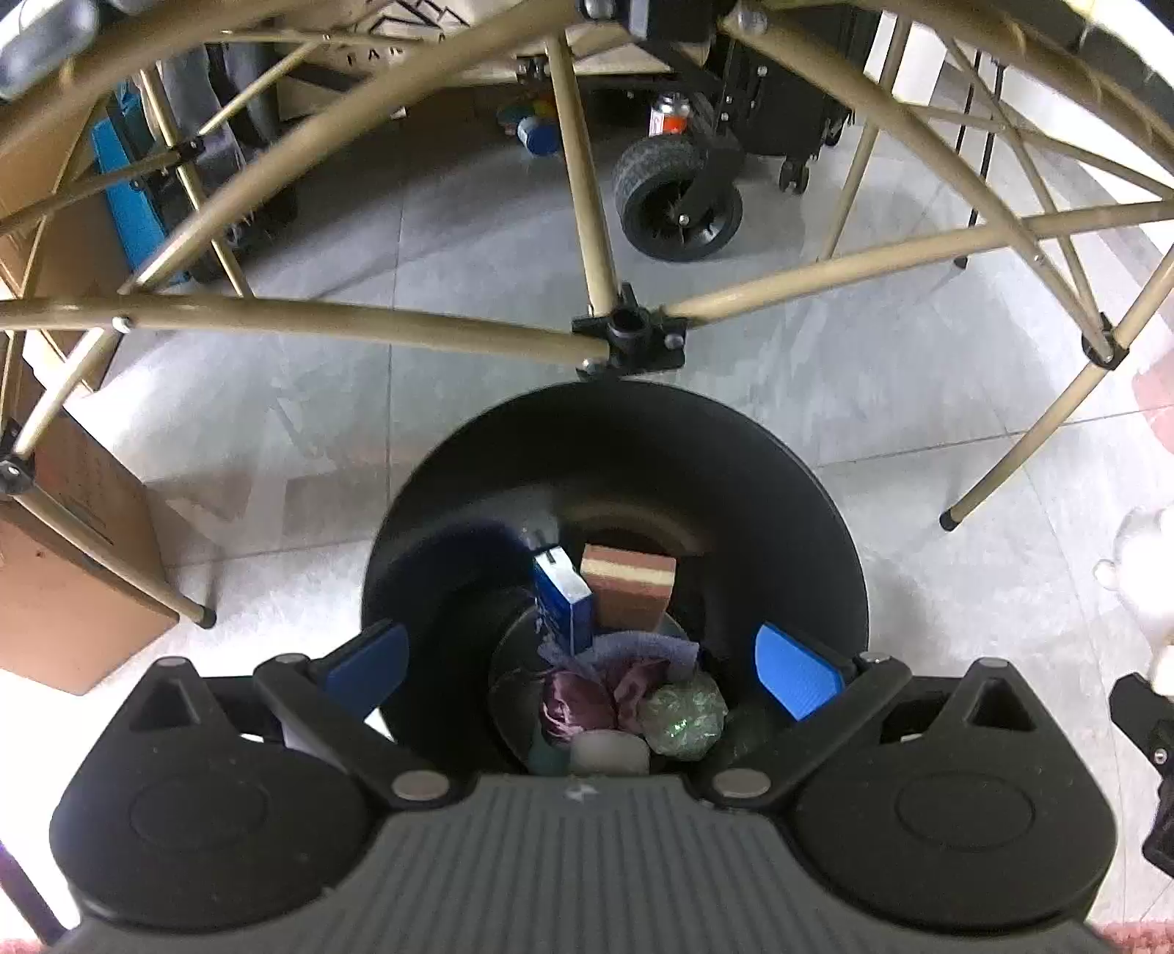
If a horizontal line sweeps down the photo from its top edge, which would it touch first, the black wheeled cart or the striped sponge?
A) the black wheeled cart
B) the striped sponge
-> A)
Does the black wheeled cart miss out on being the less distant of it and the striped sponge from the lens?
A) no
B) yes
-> B)
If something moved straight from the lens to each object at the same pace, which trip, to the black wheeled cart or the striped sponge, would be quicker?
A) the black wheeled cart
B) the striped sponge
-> B)
